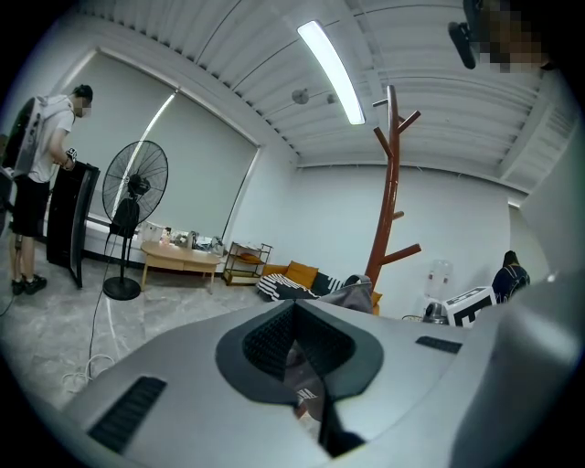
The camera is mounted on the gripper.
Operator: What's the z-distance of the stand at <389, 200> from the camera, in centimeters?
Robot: 29.2 cm
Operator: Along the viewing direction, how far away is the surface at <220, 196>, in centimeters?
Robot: 211.3 cm
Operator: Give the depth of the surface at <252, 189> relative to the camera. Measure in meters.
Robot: 2.298 m
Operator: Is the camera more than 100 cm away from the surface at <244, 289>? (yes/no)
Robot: Yes
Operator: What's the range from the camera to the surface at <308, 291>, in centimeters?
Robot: 189.4 cm
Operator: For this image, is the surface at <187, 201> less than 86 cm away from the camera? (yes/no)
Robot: No
